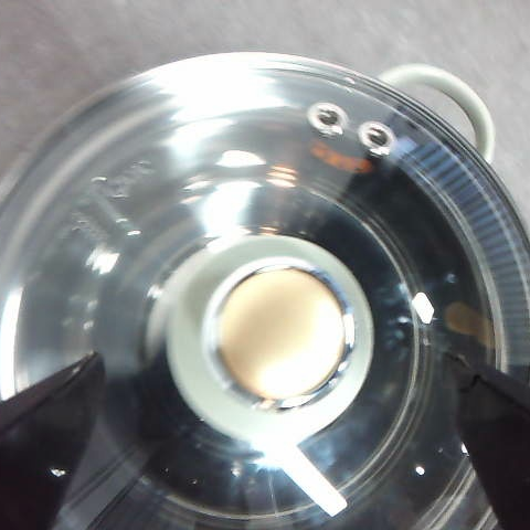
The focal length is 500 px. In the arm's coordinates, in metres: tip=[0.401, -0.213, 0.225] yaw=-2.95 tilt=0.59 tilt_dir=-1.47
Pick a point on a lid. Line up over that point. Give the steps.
Lid: pixel (274, 242)
Where the gripper would land: (271, 368)
Gap right in the picture: about 0.002 m
Gap up in the picture: about 0.042 m
Picture right, in the arm's axes = (cos(yaw), sin(yaw)) = (cos(-2.95), sin(-2.95)) = (-0.982, -0.190)
Picture up, in the arm's axes = (-sin(yaw), cos(yaw)) = (0.190, -0.982)
Move = gap right * picture right + gap up * picture up = 0.002 * (-0.982, -0.190) + 0.042 * (0.190, -0.982) = (0.006, -0.042) m
New position = tip + move = (0.401, -0.213) + (0.006, -0.042) = (0.407, -0.255) m
Distance to move = sqrt(0.006^2 + (-0.042)^2) = 0.042 m
Lined up before the move (within 0.02 m)? 0.042 >= 0.02, so no
